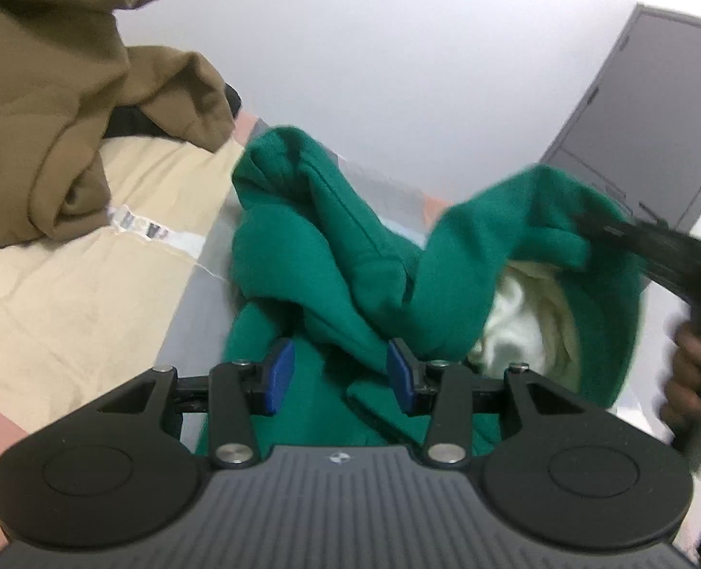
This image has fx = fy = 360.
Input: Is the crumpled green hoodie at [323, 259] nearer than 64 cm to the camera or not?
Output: yes
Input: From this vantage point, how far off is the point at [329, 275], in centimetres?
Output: 26.2 cm
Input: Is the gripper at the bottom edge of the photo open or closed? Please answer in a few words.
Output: The gripper is open.
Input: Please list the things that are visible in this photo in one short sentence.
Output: The photo shows a crumpled green garment, a brown cloth, a multicoloured bedcover, a pale wall, a grey panelled surface, a black gripper with blue fingertips, and a blurred dark device beside a hand.
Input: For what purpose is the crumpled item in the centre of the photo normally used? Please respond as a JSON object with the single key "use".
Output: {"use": "to be worn as clothing"}
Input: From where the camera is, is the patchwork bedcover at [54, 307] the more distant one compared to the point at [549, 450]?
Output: yes
